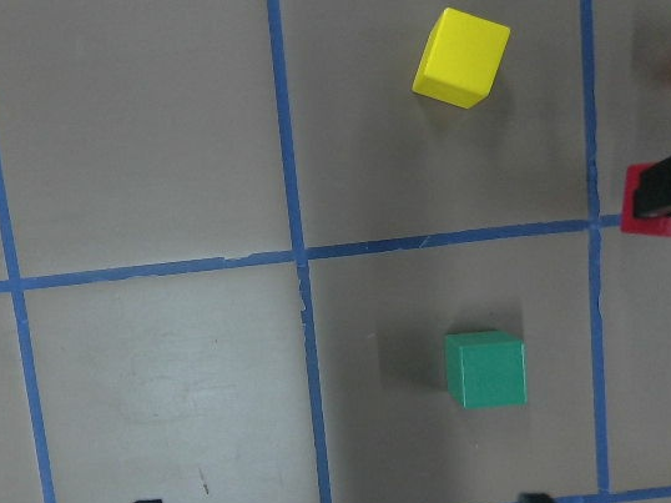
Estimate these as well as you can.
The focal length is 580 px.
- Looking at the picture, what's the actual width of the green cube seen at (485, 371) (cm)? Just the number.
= 6.0
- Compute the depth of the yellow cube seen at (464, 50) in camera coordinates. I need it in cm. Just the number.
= 40.8
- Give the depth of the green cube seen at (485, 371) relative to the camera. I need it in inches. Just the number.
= 17.2
